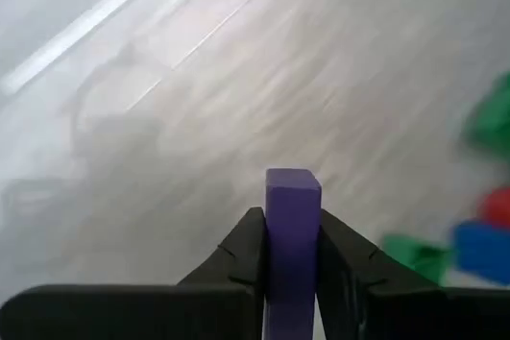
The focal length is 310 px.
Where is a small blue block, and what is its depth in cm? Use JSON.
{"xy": [486, 244], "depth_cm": 19.1}
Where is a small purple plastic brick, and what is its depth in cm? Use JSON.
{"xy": [294, 186], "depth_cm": 8.0}
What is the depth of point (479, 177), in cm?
22.3
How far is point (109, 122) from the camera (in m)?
0.127
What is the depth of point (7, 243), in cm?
11.7
